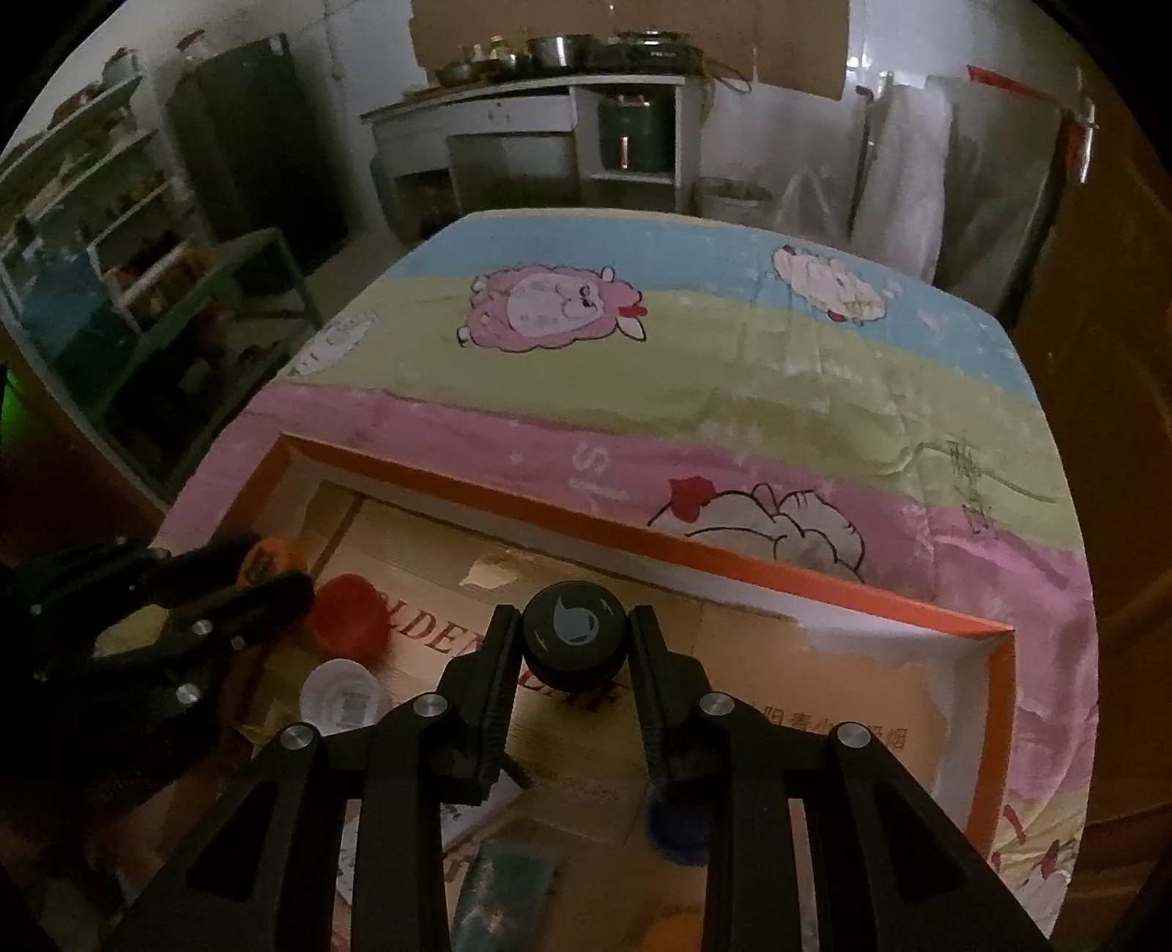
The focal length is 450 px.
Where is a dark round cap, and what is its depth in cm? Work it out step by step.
Position in the image: (576, 626)
Edges: (573, 581), (576, 691)
Size in the image = √((576 - 573)² + (691 - 581)²) = 110 px
Actual size ≈ 3.0 cm
Distance from the camera = focal length · actual size / size in the image = 450 · 3.0 / 110 = 12.3 cm
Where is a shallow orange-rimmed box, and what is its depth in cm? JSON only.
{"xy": [770, 593], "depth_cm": 12.7}
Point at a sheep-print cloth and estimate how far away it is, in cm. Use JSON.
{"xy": [767, 395], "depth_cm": 19.9}
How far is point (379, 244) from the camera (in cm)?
193.2
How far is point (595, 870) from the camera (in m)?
0.099
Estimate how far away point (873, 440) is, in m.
0.180
